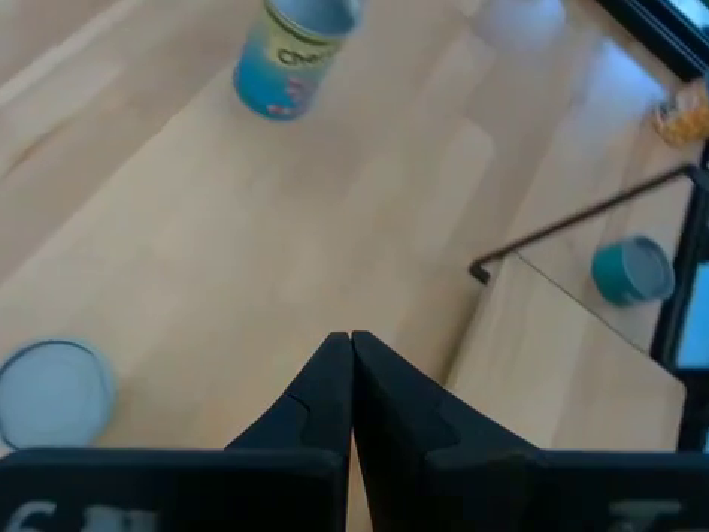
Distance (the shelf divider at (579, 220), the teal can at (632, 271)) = 6.9 inches
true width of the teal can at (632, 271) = 3.0 inches
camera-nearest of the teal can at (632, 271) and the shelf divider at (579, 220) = the shelf divider
